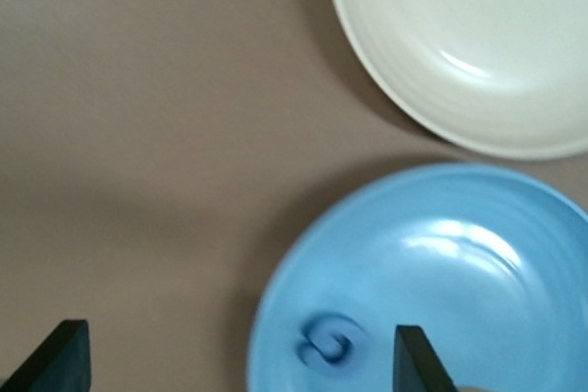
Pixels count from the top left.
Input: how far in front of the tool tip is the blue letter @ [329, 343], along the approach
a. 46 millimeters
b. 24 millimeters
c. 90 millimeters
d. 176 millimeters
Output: c
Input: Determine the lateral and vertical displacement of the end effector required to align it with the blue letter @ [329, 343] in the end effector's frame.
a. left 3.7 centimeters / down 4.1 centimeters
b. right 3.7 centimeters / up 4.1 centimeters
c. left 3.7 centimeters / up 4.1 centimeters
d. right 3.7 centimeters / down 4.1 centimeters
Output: d
